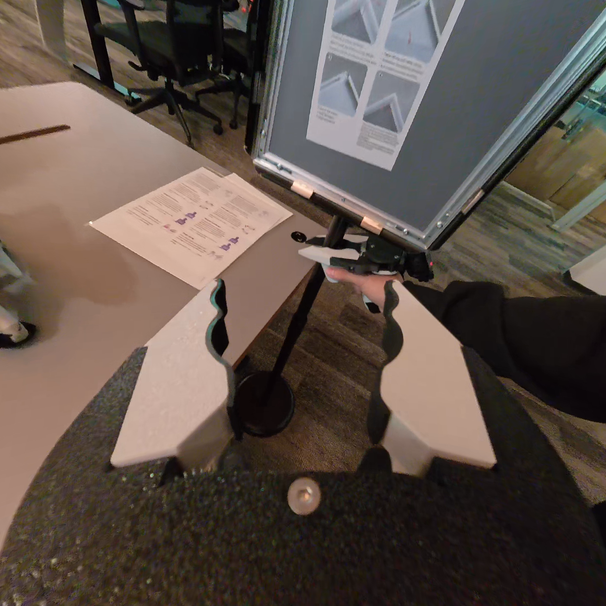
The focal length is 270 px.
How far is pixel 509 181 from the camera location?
3.428 meters

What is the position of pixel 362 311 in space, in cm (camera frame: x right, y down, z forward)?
(32.4, 5.1, 147.7)

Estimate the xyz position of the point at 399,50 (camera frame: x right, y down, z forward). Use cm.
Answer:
(8.4, -22.0, 24.3)

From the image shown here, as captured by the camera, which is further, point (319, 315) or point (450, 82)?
point (319, 315)

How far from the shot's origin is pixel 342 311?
1.437 m

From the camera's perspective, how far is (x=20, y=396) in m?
0.296

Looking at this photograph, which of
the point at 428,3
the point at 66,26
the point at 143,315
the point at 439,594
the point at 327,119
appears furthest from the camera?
the point at 66,26

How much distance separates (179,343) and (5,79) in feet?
9.485

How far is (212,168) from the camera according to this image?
2.102 feet

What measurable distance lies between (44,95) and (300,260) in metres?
0.688

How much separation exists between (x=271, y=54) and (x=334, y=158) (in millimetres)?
117

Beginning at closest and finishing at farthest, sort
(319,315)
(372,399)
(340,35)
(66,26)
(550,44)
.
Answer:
(372,399) < (550,44) < (340,35) < (319,315) < (66,26)

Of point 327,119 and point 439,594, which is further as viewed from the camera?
point 327,119

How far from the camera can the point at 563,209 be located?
3.372m

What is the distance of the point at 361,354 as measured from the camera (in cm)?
131.2

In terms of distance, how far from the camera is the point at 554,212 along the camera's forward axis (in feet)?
10.826

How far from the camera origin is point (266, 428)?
3.205 ft

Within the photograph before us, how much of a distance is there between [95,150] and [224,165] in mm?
1511

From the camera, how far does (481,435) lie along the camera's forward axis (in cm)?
6.3

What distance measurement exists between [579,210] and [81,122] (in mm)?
4050

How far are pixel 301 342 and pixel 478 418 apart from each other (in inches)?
47.22

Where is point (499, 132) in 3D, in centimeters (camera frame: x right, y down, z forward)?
(16.9, -14.6, 23.6)

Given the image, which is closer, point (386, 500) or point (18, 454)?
point (386, 500)
